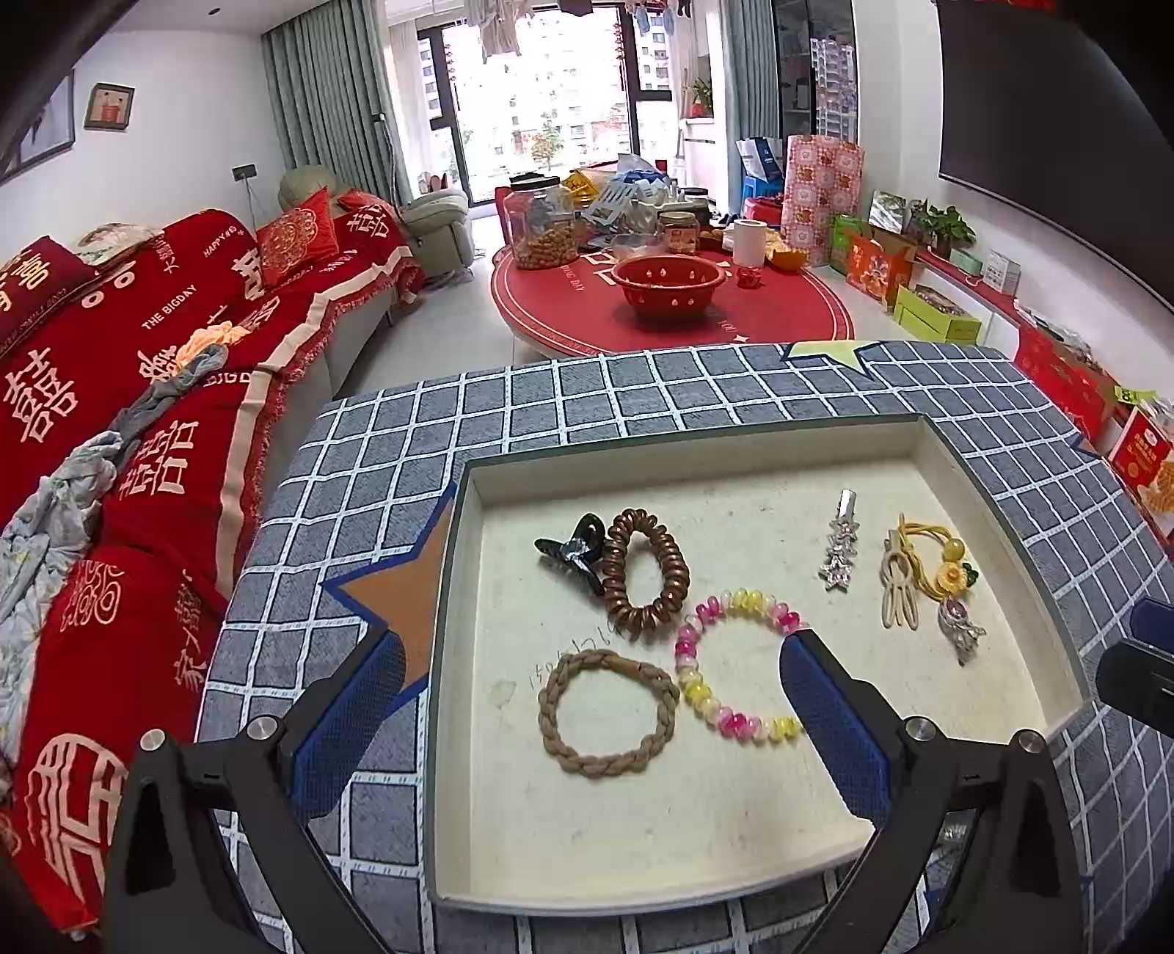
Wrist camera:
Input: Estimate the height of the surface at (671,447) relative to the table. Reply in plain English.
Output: Measured up from the table, the surface at (671,447) is at 2.8 cm.
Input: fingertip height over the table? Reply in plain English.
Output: To bring its tips level with the table, the hand must descend 6.9 cm.
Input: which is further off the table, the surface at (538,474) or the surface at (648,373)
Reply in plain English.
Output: The one that's higher is the surface at (538,474).
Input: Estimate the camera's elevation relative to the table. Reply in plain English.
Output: The camera is 18.9 cm above the table.
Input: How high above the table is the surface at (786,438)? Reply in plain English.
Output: Measured up from the table, the surface at (786,438) is at 2.6 cm.
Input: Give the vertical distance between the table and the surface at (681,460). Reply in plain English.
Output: Relative to the table, the height of the surface at (681,460) is 1.9 cm.
